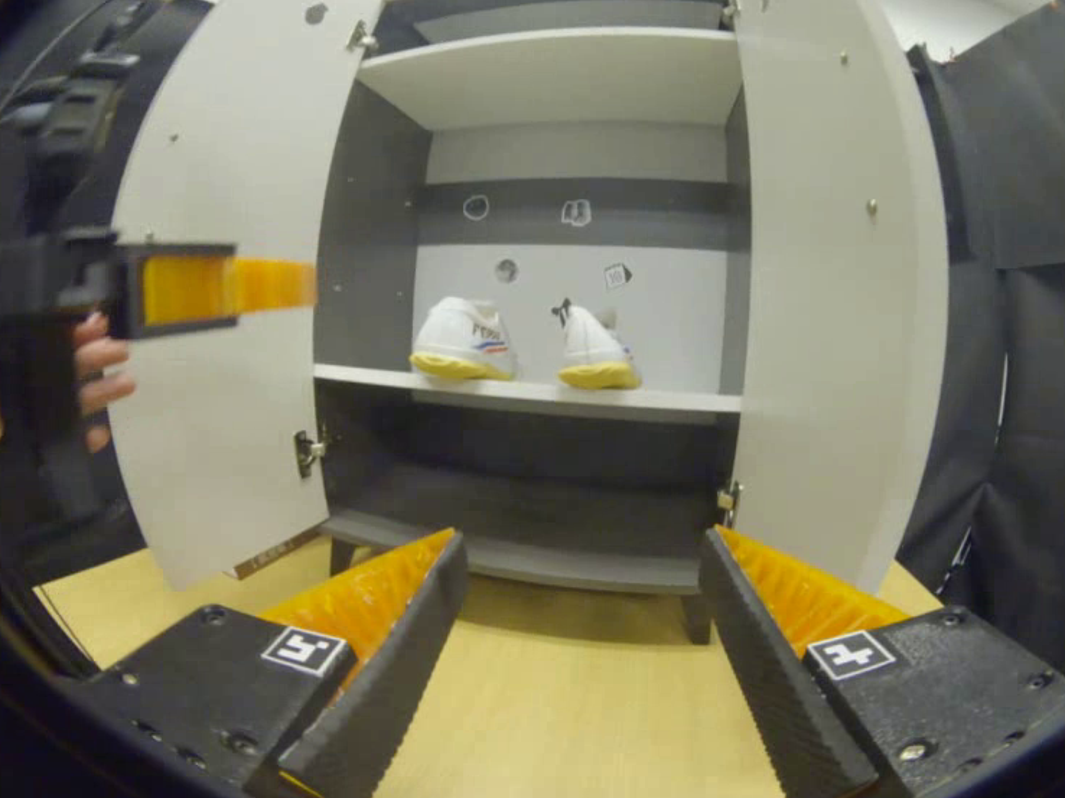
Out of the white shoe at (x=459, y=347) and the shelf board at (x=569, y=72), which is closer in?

white shoe

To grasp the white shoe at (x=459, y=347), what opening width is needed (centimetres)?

9.1

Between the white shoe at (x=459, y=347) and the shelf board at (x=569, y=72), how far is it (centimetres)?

42.0

